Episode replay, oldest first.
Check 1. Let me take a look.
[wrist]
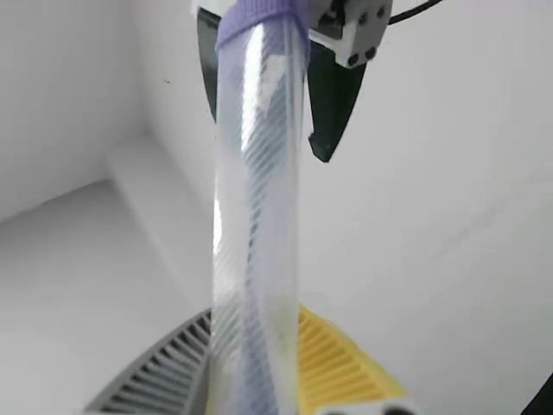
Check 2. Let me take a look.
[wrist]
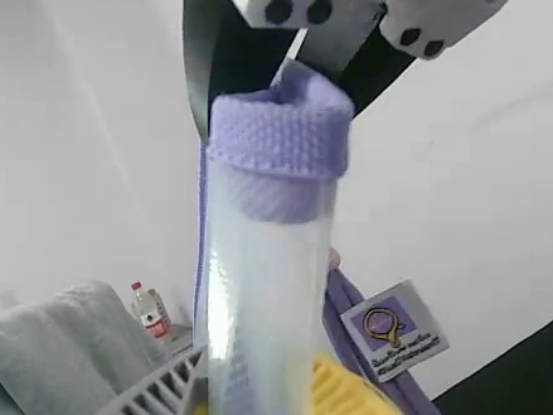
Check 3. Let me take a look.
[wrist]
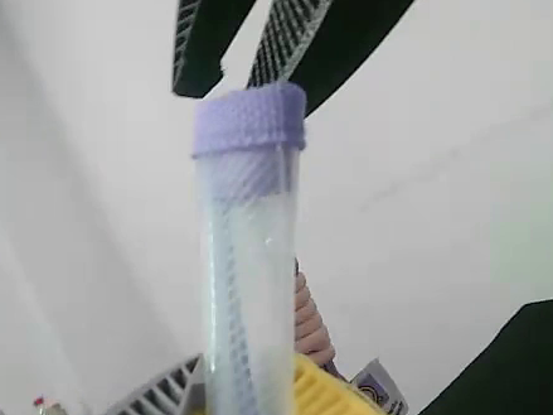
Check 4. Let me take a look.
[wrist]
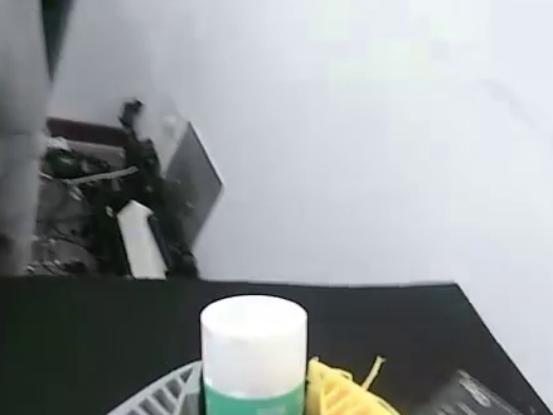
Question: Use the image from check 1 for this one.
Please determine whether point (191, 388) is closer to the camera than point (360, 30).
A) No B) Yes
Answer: B) Yes

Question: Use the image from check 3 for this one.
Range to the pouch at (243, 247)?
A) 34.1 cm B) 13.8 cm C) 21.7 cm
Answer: B) 13.8 cm

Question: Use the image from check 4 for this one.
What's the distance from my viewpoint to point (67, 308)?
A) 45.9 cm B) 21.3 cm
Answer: A) 45.9 cm

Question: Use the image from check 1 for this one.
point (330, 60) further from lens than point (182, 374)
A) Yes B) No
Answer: A) Yes

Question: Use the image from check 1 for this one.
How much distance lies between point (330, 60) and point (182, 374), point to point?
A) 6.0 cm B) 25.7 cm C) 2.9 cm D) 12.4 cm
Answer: D) 12.4 cm

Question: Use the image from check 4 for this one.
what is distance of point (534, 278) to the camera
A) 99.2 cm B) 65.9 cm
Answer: B) 65.9 cm

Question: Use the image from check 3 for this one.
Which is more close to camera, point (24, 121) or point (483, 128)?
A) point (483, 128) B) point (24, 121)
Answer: A) point (483, 128)

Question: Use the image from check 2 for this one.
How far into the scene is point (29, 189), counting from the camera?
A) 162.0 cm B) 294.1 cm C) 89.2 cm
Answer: A) 162.0 cm

